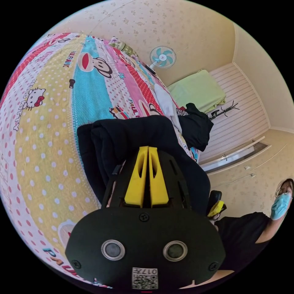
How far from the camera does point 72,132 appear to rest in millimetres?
119

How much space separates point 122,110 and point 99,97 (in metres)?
0.08

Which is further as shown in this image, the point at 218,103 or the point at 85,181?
the point at 218,103

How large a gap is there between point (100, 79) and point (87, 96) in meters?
0.13

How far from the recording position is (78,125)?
0.13 metres

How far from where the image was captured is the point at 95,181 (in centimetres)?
11.6

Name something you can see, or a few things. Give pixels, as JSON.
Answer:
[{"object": "bed", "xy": [46, 147]}, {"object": "black pants", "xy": [132, 134]}]

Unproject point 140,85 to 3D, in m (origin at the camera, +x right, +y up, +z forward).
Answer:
(-0.049, 0.414, 0.456)

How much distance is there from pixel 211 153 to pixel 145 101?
8.668 feet

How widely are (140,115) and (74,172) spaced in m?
0.29

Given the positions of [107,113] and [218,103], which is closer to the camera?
[107,113]

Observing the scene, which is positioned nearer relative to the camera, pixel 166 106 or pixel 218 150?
pixel 166 106

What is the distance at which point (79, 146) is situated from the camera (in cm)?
11.6

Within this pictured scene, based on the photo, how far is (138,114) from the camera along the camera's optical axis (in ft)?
1.02

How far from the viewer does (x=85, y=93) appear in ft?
0.52

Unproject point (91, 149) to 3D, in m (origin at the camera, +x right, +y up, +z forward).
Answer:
(-0.092, 0.003, 0.122)

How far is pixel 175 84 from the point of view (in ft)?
6.17

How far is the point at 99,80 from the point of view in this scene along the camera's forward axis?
21.0 centimetres
